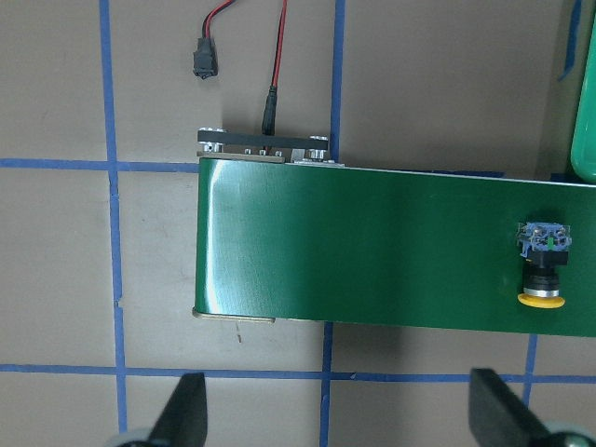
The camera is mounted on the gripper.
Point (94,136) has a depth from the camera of 46.5 cm.
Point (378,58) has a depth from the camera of 45.4 cm.
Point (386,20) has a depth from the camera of 44.8 cm.
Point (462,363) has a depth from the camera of 50.9 cm.
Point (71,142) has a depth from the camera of 46.6 cm.
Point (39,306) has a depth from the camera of 49.5 cm.
